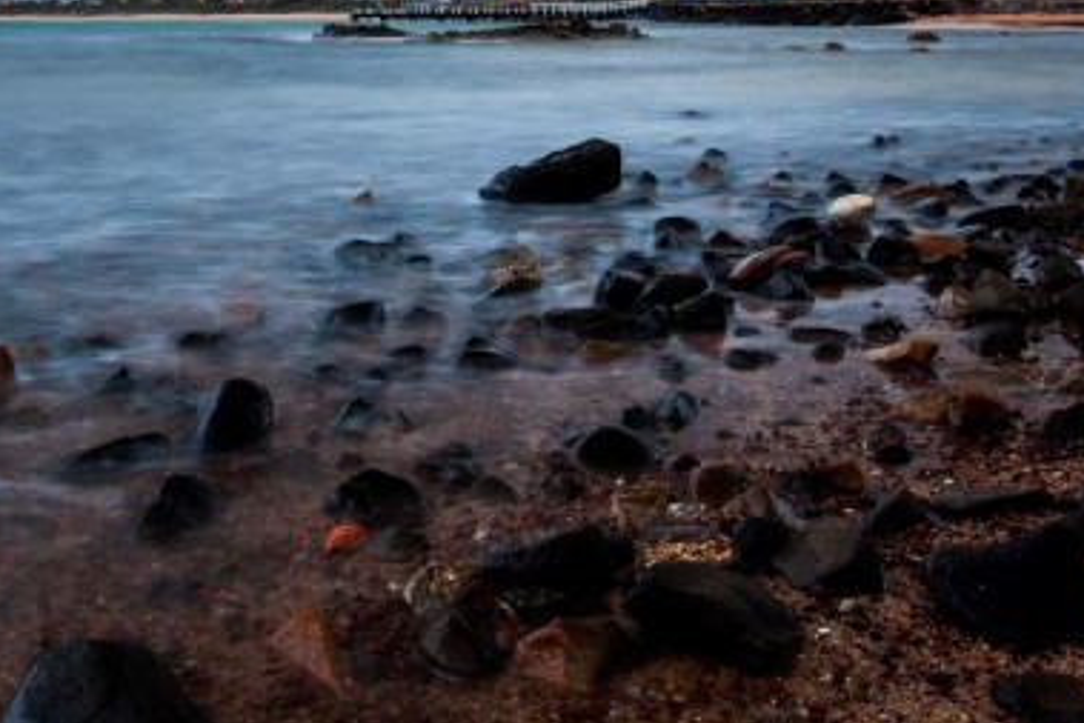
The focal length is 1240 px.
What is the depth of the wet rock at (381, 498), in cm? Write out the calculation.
Endpoints: (324, 501), (425, 501)
Physical span ≈ 30.8 cm
Apparent span = 425 − 324 = 101 px
Depth = focal length × physical span ÷ apparent span = 1240 × 30.8 ÷ 101 = 378.1 cm
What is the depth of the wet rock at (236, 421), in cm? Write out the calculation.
Endpoints: (199, 417), (276, 417)
Physical span ≈ 27.8 cm
Apparent span = 276 − 199 = 77 px
Depth = focal length × physical span ÷ apparent span = 1240 × 27.8 ÷ 77 = 447.7 cm
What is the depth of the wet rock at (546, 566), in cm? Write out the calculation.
Endpoints: (481, 582), (635, 548)
Physical span ≈ 40.1 cm
Apparent span = √((635 − 481)² + (582 − 548)²) = 158 px
Depth = focal length × physical span ÷ apparent span = 1240 × 40.1 ÷ 158 = 314.7 cm
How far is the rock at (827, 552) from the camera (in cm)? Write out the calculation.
Endpoints: (772, 562), (881, 562)
Physical span ≈ 27.3 cm
Apparent span = 881 − 772 = 109 px
Depth = focal length × physical span ÷ apparent span = 1240 × 27.3 ÷ 109 = 310.6 cm
